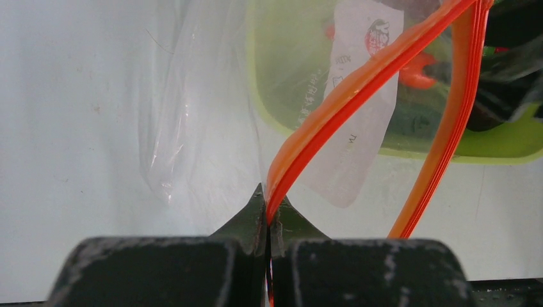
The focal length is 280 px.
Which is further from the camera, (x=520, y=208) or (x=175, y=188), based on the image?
(x=520, y=208)

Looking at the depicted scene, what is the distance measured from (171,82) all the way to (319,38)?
0.181m

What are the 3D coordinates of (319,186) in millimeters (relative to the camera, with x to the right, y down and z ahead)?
(59, 42, 354)

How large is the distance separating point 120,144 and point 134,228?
0.103 metres

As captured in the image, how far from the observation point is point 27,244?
0.323 m

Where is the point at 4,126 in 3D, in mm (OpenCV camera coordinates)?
(-298, -31, 303)

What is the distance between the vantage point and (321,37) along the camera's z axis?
12.78 inches

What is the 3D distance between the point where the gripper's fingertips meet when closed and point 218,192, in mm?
207

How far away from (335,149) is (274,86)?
0.352 feet

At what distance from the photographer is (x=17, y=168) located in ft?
1.018

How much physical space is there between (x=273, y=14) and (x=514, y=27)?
22.2 cm

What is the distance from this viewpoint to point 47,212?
0.321 metres

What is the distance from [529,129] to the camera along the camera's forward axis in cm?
31.9

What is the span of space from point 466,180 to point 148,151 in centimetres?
42.2

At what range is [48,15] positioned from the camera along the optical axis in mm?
294

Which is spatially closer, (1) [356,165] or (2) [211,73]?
(2) [211,73]

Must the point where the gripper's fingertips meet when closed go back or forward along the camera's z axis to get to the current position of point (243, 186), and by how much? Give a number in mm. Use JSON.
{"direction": "forward", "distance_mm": 196}

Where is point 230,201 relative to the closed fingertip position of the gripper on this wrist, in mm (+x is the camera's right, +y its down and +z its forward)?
(-52, 41, 197)

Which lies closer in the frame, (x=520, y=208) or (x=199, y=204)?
(x=199, y=204)

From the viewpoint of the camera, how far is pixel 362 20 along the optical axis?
32.5 centimetres

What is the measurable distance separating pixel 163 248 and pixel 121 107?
1.085ft

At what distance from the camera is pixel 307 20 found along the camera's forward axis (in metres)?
0.321

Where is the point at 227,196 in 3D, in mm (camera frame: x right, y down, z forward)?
(-57, 53, 345)

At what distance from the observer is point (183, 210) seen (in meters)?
0.341

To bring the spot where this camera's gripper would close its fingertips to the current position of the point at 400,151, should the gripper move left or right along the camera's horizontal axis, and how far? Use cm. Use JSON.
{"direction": "right", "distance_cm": 14.2}
